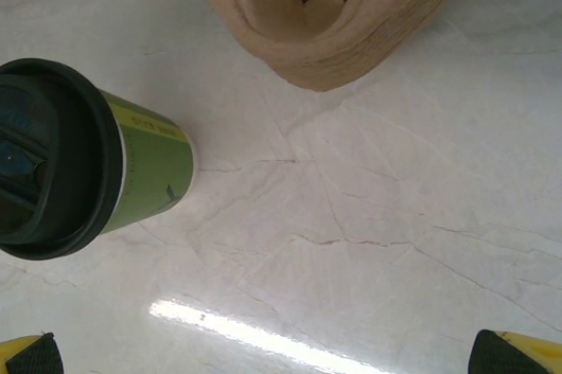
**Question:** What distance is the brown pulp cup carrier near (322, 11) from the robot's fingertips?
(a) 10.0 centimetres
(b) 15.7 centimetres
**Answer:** (b) 15.7 centimetres

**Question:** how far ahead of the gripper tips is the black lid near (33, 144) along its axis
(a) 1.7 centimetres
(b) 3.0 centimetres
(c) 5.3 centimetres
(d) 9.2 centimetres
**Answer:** (d) 9.2 centimetres

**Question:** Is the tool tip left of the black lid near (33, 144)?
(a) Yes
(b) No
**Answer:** (b) No

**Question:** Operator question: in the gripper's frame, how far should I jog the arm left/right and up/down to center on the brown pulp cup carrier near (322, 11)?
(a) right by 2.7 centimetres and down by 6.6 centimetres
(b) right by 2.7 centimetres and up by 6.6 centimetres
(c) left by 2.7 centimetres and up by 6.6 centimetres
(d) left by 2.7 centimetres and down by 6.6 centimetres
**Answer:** (b) right by 2.7 centimetres and up by 6.6 centimetres

